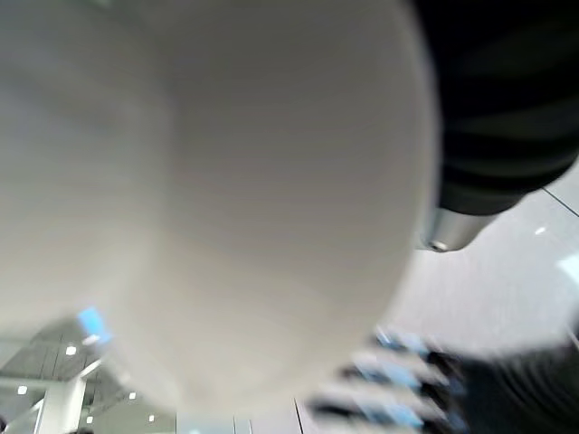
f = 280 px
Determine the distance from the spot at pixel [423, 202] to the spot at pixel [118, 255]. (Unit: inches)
4.8 in

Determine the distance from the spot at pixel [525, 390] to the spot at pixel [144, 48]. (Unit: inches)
9.9 in

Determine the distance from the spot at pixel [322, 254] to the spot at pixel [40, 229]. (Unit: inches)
3.8 in

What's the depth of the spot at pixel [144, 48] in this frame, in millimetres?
92 mm

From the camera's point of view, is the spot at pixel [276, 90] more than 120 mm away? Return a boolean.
False

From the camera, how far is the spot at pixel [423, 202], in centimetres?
10.8 cm

